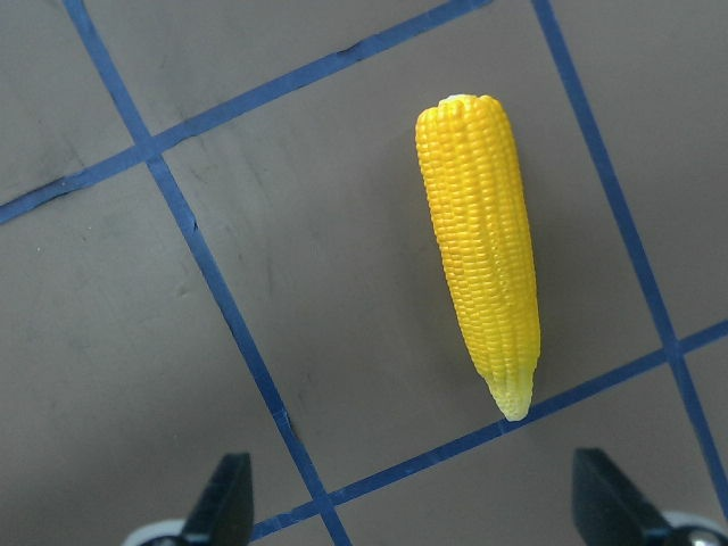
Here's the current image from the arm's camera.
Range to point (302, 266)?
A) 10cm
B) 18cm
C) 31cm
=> C
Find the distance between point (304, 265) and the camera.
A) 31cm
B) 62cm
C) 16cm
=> A
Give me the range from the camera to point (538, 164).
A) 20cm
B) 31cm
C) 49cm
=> B
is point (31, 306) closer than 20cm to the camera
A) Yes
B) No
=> B
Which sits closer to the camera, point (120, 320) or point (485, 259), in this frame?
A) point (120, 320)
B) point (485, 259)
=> B
